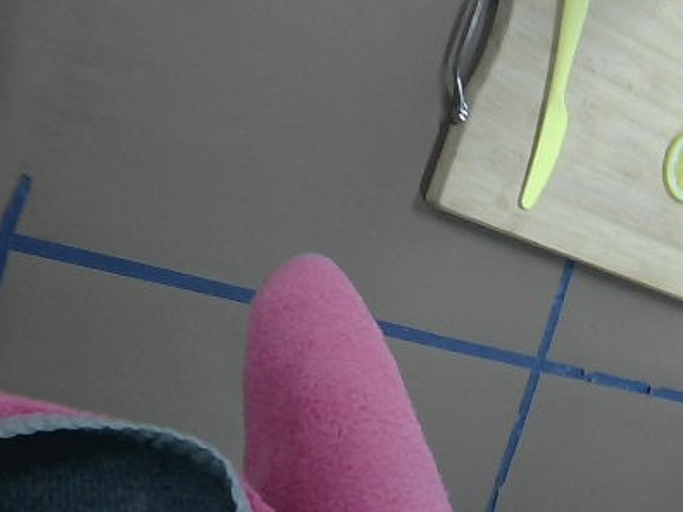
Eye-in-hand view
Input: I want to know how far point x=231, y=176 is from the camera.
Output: about 486 millimetres
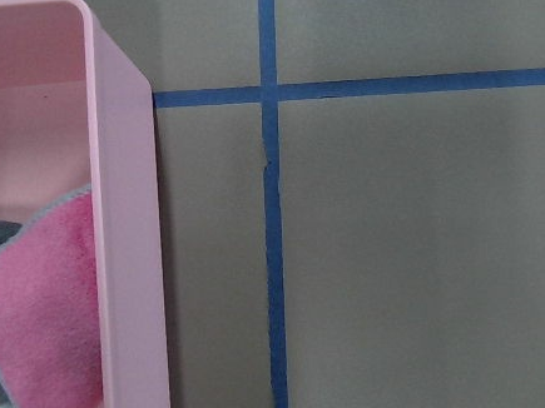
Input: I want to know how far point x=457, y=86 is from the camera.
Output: about 343 millimetres
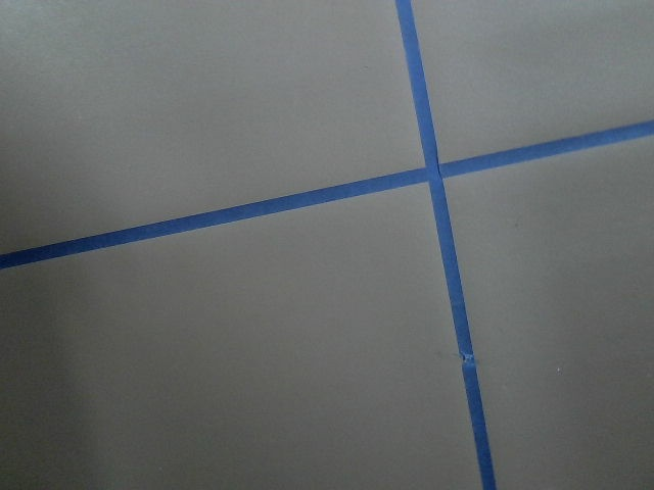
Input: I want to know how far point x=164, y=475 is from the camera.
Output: about 353 millimetres
